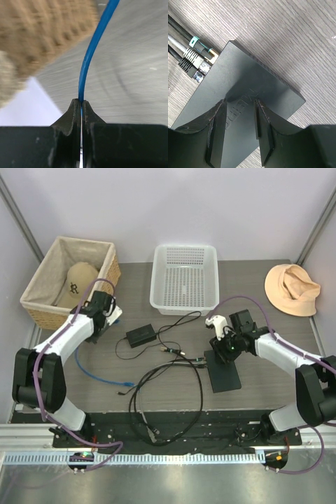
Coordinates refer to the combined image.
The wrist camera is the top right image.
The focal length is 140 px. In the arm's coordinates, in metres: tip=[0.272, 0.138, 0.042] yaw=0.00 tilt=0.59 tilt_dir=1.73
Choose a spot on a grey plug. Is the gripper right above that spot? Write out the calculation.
Grey plug: pixel (192, 55)
Where the gripper would land: (241, 102)
Error right in the picture ≈ -0.054 m
Error up in the picture ≈ 0.049 m
Picture right, in the arm's axes = (cos(yaw), sin(yaw)) = (cos(0.00), sin(0.00)) = (1.000, 0.000)
Picture up, in the arm's axes = (-sin(yaw), cos(yaw)) = (0.000, 1.000)
Move = error right × picture right + error up × picture up = -0.054 × (1.000, 0.000) + 0.049 × (0.000, 1.000) = (-0.054, 0.049) m
New position = tip + move = (0.272, 0.138) + (-0.054, 0.049) = (0.218, 0.187) m
Length of the move = √((-0.054)² + 0.049²) = 0.073 m
Lined up (within 0.02 m)? 0.073 ≥ 0.02, so no
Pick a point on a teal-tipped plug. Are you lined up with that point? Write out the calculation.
Teal-tipped plug: pixel (199, 44)
Where the gripper would land: (241, 102)
Error right in the picture ≈ -0.044 m
Error up in the picture ≈ 0.060 m
Picture right, in the arm's axes = (cos(yaw), sin(yaw)) = (cos(0.00), sin(0.00)) = (1.000, 0.000)
Picture up, in the arm's axes = (-sin(yaw), cos(yaw)) = (0.000, 1.000)
Move = error right × picture right + error up × picture up = -0.044 × (1.000, 0.000) + 0.060 × (0.000, 1.000) = (-0.044, 0.060) m
New position = tip + move = (0.272, 0.138) + (-0.044, 0.060) = (0.228, 0.198) m
Length of the move = √((-0.044)² + 0.060²) = 0.074 m
Lined up (within 0.02 m)? 0.074 ≥ 0.02, so no
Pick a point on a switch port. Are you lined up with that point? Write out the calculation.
Switch port: pixel (216, 65)
Where the gripper would land: (241, 102)
Error right in the picture ≈ -0.026 m
Error up in the picture ≈ 0.039 m
Picture right, in the arm's axes = (cos(yaw), sin(yaw)) = (cos(0.00), sin(0.00)) = (1.000, 0.000)
Picture up, in the arm's axes = (-sin(yaw), cos(yaw)) = (0.000, 1.000)
Move = error right × picture right + error up × picture up = -0.026 × (1.000, 0.000) + 0.039 × (0.000, 1.000) = (-0.026, 0.039) m
New position = tip + move = (0.272, 0.138) + (-0.026, 0.039) = (0.246, 0.177) m
Length of the move = √((-0.026)² + 0.039²) = 0.047 m
Lined up (within 0.02 m)? 0.047 ≥ 0.02, so no
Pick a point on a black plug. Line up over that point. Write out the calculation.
Black plug: pixel (187, 64)
Where the gripper would land: (241, 102)
Error right in the picture ≈ -0.062 m
Error up in the picture ≈ 0.038 m
Picture right, in the arm's axes = (cos(yaw), sin(yaw)) = (cos(0.00), sin(0.00)) = (1.000, 0.000)
Picture up, in the arm's axes = (-sin(yaw), cos(yaw)) = (0.000, 1.000)
Move = error right × picture right + error up × picture up = -0.062 × (1.000, 0.000) + 0.038 × (0.000, 1.000) = (-0.062, 0.038) m
New position = tip + move = (0.272, 0.138) + (-0.062, 0.038) = (0.210, 0.176) m
Length of the move = √((-0.062)² + 0.038²) = 0.073 m
Lined up before the move (within 0.02 m)? 0.073 ≥ 0.02, so no
